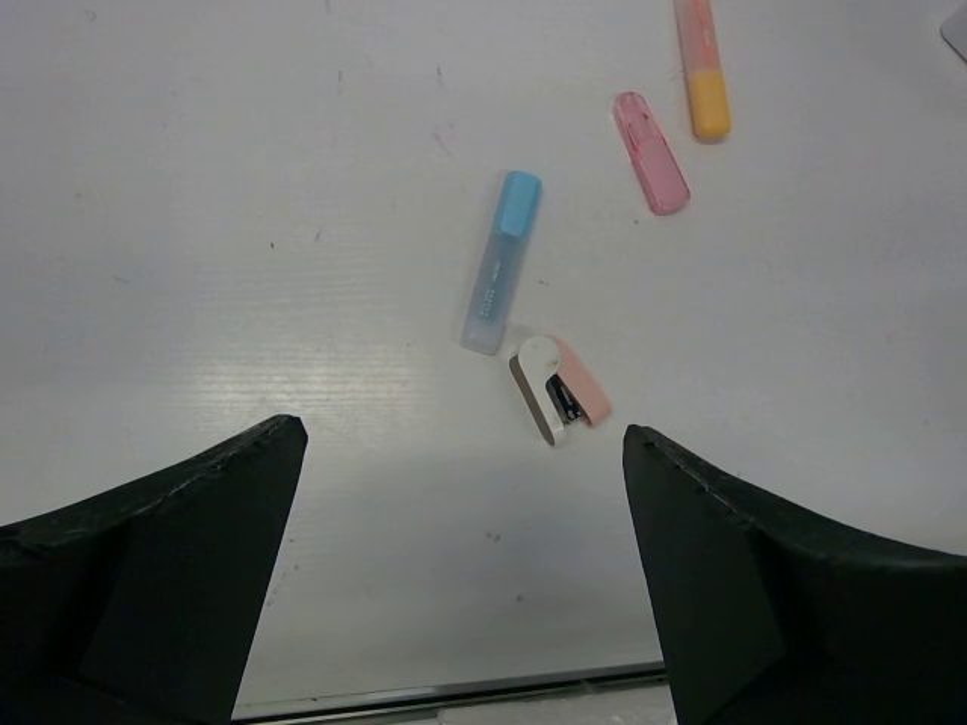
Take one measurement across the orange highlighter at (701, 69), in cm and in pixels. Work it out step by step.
Real size: about 2.5 cm
Opposite edges: (684, 72), (722, 67)
Apparent size = sqrt((722 - 684)^2 + (72 - 67)^2) = 38 px
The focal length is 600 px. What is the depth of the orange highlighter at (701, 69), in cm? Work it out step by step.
Distance = focal length * real size / apparent size = 600 * 2.5 / 38 = 39.5 cm
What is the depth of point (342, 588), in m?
0.340
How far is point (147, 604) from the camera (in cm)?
8.4
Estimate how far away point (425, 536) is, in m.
0.350
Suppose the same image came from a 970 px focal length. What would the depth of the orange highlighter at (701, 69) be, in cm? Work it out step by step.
Distance = focal length * real size / apparent size = 970 * 2.5 / 38 = 63.8 cm
